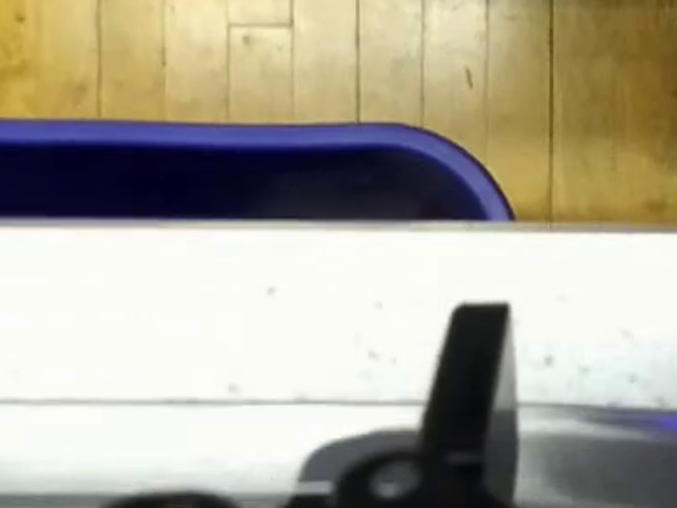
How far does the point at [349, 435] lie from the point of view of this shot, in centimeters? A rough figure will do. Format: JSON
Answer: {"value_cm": 30}
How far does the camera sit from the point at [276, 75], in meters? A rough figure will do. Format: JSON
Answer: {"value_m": 1.18}
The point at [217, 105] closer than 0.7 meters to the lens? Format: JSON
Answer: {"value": false}
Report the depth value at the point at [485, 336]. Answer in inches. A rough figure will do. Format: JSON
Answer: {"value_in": 6}
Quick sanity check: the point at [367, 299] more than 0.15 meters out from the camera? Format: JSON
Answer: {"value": true}
